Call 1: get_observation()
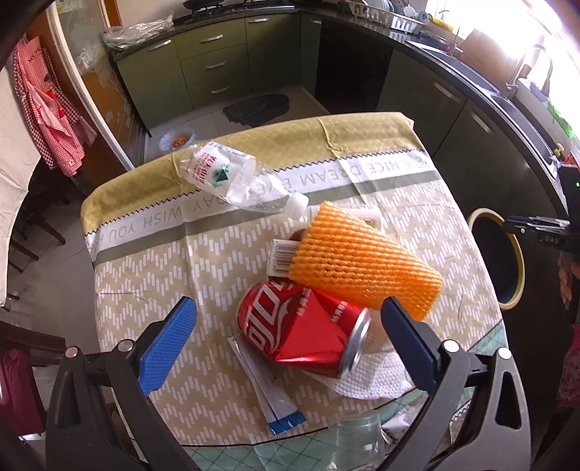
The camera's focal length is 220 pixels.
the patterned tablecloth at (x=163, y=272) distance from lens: 251mm.
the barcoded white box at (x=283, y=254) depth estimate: 208mm.
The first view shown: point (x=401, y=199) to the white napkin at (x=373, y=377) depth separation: 134mm.
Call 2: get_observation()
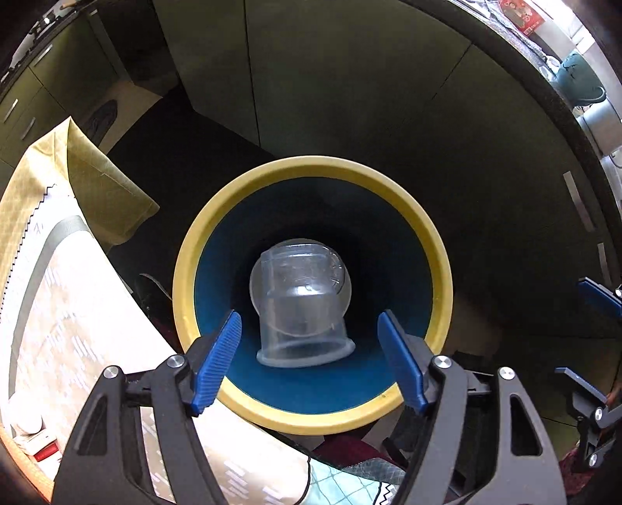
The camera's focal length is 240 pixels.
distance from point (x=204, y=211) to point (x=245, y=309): 143mm.
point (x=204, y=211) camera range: 172mm.
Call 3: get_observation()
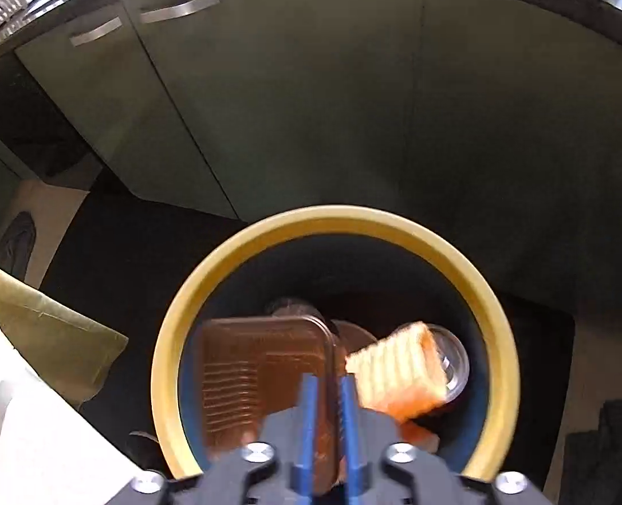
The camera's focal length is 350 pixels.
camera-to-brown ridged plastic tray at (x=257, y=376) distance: 132mm.
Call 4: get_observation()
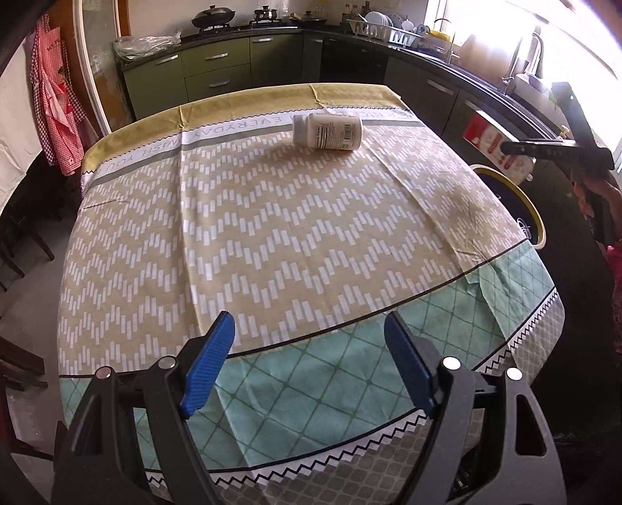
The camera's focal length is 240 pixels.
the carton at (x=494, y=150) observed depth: 242mm.
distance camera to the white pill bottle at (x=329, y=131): 252mm.
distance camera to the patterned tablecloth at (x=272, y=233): 208mm.
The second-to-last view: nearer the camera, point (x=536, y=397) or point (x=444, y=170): Point (x=444, y=170).
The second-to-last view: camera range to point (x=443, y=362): 213mm.
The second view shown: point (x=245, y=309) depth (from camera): 276mm.
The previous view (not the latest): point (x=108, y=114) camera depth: 628mm.
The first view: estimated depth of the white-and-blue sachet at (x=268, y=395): 179mm.
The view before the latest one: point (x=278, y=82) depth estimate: 448mm.
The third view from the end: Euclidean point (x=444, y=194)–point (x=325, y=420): 488mm.
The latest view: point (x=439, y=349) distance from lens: 158mm.
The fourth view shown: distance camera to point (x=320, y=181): 248mm.
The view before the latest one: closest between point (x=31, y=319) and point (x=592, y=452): Point (x=31, y=319).
